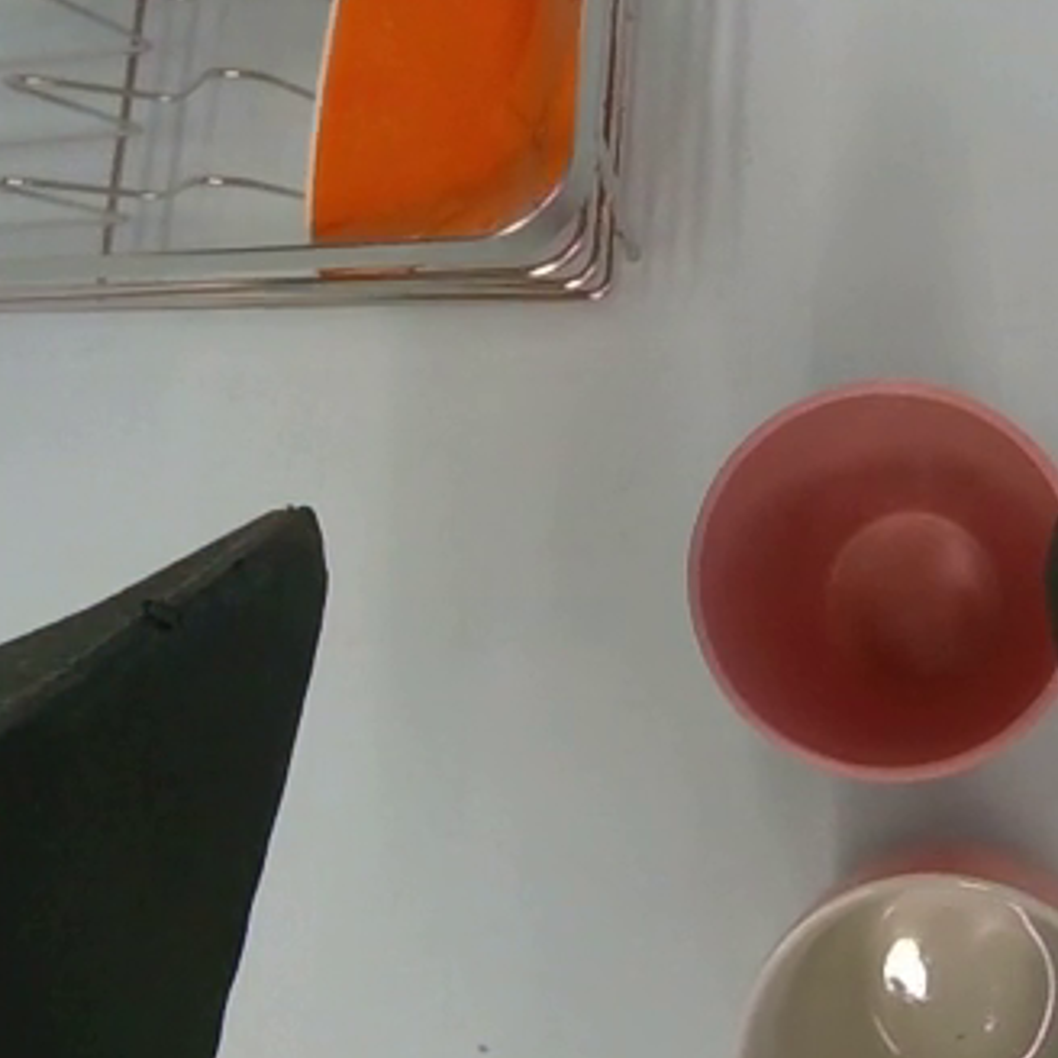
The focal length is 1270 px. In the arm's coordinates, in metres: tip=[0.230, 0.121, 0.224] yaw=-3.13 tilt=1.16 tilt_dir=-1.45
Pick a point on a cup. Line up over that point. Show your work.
Cup: pixel (882, 578)
Spot straight below the gripper: (892, 648)
Offset right in the picture ≈ -0.002 m
Offset up in the picture ≈ 0.018 m
Picture right, in the arm's axes = (cos(yaw), sin(yaw)) = (cos(-3.13), sin(-3.13)) = (-1.000, -0.012)
Picture up, in the arm's axes = (-sin(yaw), cos(yaw)) = (0.012, -1.000)
Move = offset right * picture right + offset up * picture up = -0.002 * (-1.000, -0.012) + 0.018 * (0.012, -1.000) = (0.002, -0.018) m
Goal = tip + move = (0.230, 0.121) + (0.002, -0.018) = (0.232, 0.103) m
Distance to move = sqrt(0.002^2 + (-0.018)^2) = 0.018 m
Already lined up (within 0.02 m)? 0.018 < 0.02, so yes
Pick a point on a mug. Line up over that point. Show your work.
Mug: pixel (937, 1037)
Spot straight below the gripper: (892, 648)
Offset right in the picture ≈ 0.008 m
Offset up in the picture ≈ -0.096 m
Picture right, in the arm's axes = (cos(yaw), sin(yaw)) = (cos(-3.13), sin(-3.13)) = (-1.000, -0.012)
Picture up, in the arm's axes = (-sin(yaw), cos(yaw)) = (0.012, -1.000)
Move = offset right * picture right + offset up * picture up = 0.008 * (-1.000, -0.012) + (-0.096) * (0.012, -1.000) = (-0.009, 0.096) m
Goal = tip + move = (0.230, 0.121) + (-0.009, 0.096) = (0.221, 0.217) m
Distance to move = sqrt((-0.009)^2 + 0.096^2) = 0.096 m
Already lined up (within 0.02 m)? 0.096 >= 0.02, so no
